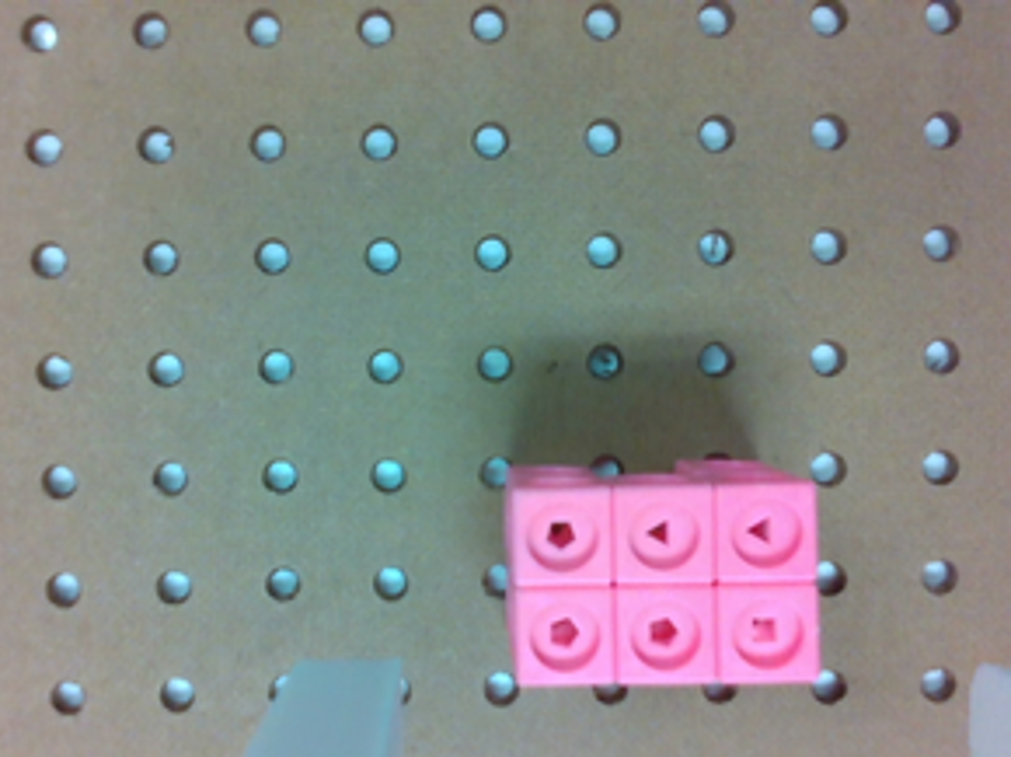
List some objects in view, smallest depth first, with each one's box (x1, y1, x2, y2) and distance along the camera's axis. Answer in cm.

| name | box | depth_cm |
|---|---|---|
| pink plastic block | [614, 474, 715, 583] | 20.9 |
| pink plastic block | [718, 583, 819, 684] | 21.2 |
| pink plastic block | [617, 586, 718, 687] | 21.5 |
| pink plastic block | [506, 586, 617, 687] | 21.6 |
| pink plastic block | [506, 467, 614, 586] | 21.7 |

